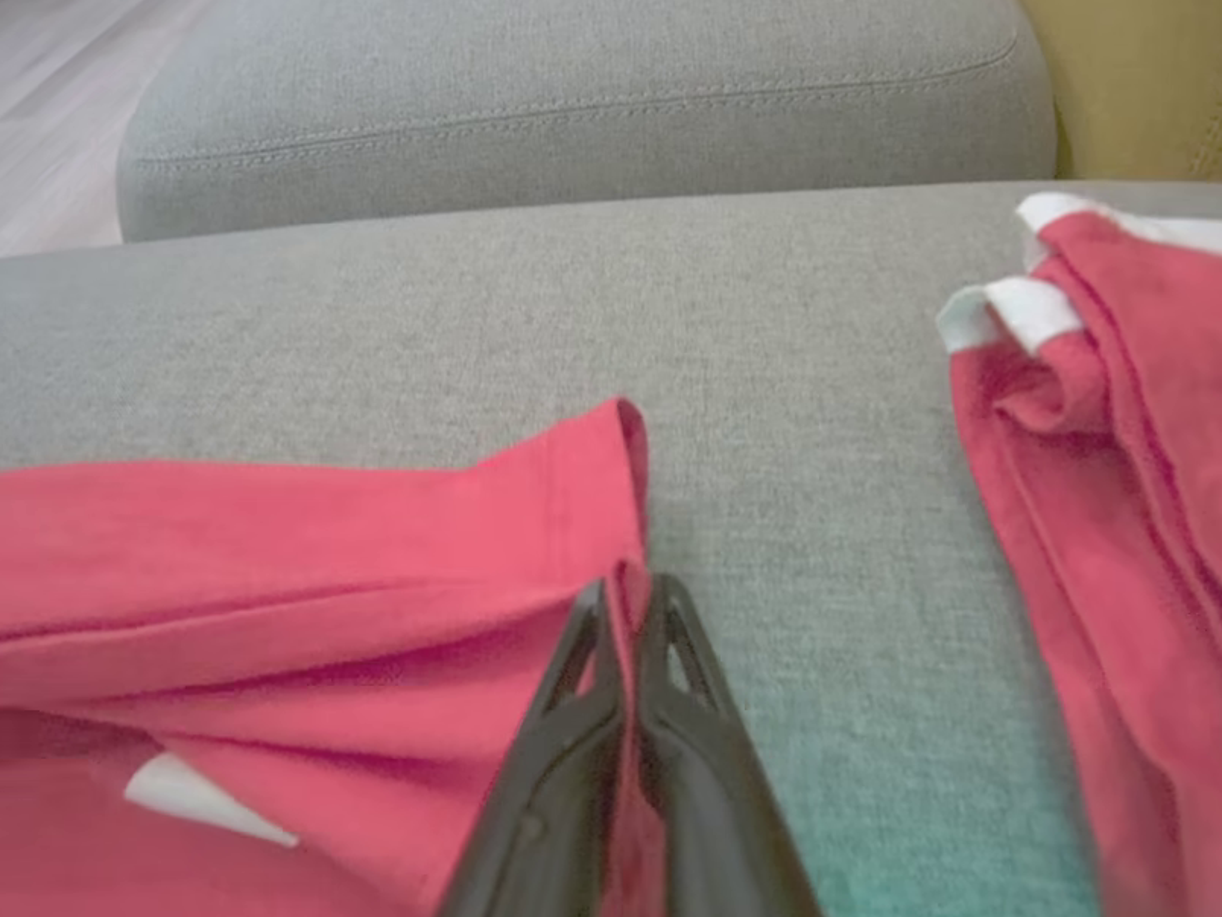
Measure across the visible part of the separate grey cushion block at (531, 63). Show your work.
Actual size ≈ 49.4 cm
Edges: (149, 90), (1030, 29)
Size in the image = √((1030 - 149)² + (90 - 29)²) = 883 px
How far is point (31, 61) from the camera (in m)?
1.514
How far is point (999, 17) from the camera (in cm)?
38.3
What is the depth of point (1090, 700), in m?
0.106
